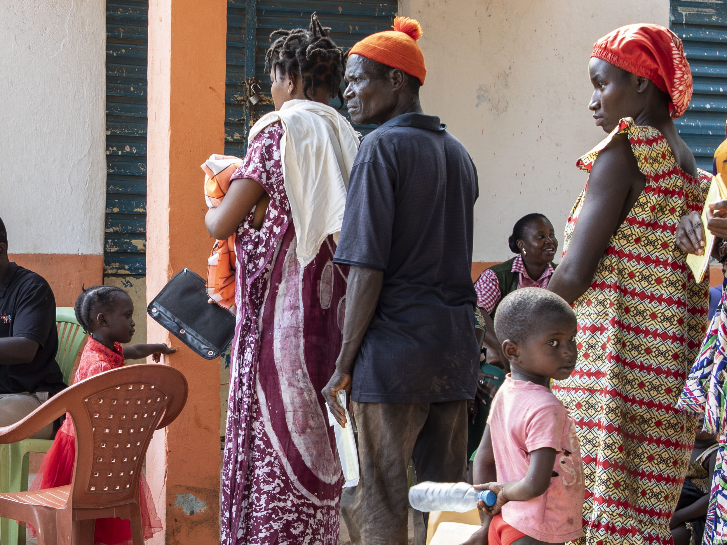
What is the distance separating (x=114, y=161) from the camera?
7991mm

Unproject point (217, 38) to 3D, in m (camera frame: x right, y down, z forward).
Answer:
(-0.53, -0.84, 5.50)

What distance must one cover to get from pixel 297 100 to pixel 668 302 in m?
1.29

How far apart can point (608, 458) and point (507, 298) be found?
2.54ft

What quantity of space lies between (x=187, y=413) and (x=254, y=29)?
10.9 feet

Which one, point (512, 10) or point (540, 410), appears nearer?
point (540, 410)

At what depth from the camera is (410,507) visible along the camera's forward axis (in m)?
4.32

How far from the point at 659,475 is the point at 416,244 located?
0.93 m

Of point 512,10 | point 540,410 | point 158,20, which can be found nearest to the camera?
point 540,410

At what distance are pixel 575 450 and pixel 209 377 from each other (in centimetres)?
240

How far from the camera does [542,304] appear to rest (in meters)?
3.46

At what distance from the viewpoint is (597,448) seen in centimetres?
404

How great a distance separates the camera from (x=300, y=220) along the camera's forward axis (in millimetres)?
4536

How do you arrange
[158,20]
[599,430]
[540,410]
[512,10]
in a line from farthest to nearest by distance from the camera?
[512,10]
[158,20]
[599,430]
[540,410]

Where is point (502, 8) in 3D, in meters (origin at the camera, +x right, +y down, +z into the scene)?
(0.78, -1.51, 9.03)

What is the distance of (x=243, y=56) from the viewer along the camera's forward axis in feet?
27.2

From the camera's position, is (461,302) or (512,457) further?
(461,302)

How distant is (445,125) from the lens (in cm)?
665

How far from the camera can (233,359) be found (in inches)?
184

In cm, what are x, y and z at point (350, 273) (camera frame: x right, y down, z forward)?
(-4, 0, 435)

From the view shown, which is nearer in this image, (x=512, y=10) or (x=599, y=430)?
(x=599, y=430)

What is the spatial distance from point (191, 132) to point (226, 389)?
936mm

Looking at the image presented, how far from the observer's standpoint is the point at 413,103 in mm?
4497
